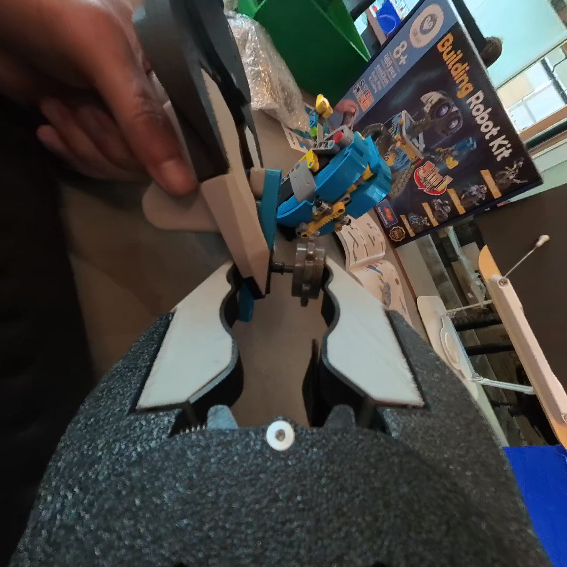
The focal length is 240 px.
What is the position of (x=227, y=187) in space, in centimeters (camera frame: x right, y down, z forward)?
(-2.4, -4.1, 10.2)

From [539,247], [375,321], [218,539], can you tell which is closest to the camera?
[218,539]

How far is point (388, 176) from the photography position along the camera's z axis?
21.9 cm

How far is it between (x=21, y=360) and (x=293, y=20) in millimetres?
499

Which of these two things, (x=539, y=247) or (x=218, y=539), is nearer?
(x=218, y=539)

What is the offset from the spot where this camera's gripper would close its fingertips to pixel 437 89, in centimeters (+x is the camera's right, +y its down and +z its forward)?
(24.3, -28.9, 22.2)

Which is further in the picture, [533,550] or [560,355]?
[560,355]

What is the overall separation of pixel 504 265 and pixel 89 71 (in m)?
0.52

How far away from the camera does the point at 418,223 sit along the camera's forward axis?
17.87 inches

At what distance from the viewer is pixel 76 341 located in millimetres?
123

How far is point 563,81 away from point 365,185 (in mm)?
5445

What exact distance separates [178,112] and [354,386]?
116 millimetres

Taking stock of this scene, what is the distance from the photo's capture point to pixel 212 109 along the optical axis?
0.314 feet

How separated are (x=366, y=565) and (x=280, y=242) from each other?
252 millimetres

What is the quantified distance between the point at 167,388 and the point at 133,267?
0.416 feet

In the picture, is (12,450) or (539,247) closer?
(12,450)

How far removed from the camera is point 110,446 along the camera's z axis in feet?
0.17

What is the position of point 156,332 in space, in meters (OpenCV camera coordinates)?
(-0.044, 0.017, 0.082)

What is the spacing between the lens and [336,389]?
7.1 centimetres

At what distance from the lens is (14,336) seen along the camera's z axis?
104 millimetres

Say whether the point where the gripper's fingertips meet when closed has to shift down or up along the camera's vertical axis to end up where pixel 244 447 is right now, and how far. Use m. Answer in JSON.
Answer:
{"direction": "down", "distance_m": 0.049}

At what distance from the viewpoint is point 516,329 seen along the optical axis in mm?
349

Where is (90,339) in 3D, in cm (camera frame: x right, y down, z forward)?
(-11.0, 3.2, 13.6)

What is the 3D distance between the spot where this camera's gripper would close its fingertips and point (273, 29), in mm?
409

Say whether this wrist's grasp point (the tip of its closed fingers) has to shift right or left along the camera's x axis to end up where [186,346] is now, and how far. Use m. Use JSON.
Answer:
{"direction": "left", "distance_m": 0.031}

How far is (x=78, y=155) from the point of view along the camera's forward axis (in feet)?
0.42

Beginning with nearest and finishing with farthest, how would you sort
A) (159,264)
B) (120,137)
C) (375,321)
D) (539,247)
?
(375,321)
(120,137)
(159,264)
(539,247)
